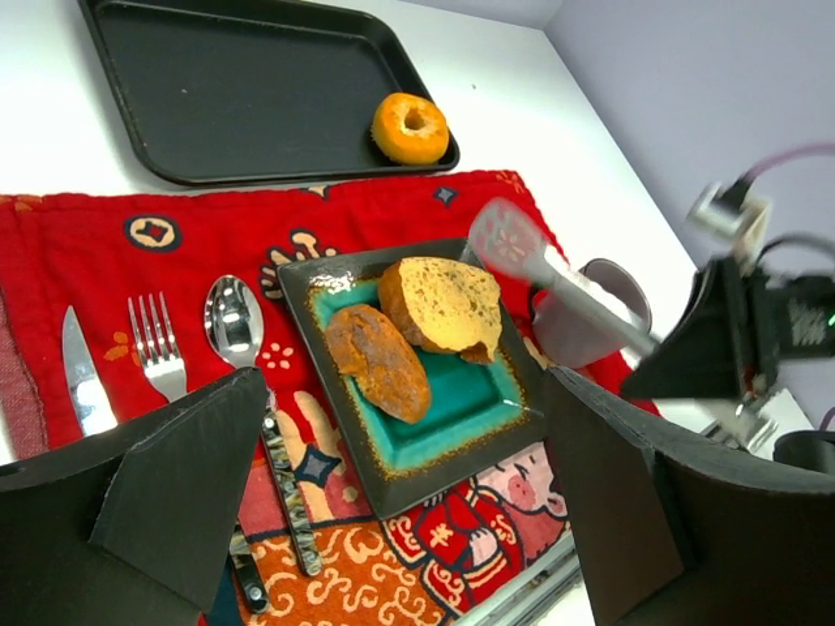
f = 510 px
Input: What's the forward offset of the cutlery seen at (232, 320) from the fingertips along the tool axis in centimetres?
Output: 14.6 centimeters more.
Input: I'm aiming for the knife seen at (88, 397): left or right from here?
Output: Left for the knife seen at (88, 397).
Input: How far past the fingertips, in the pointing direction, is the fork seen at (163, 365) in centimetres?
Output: About 10.7 centimeters, forward only.
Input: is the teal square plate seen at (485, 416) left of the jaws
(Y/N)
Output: N
